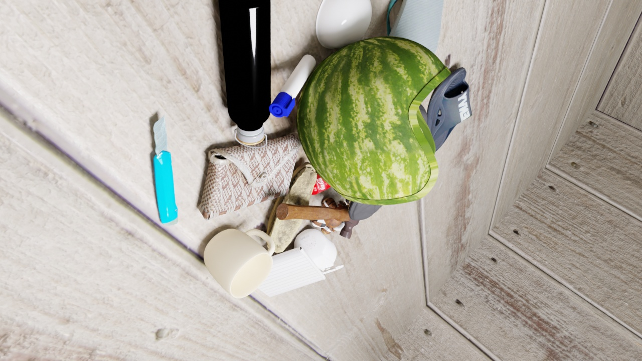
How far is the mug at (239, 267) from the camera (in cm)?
81.3
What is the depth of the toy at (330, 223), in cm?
106.4
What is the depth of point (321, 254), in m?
1.039
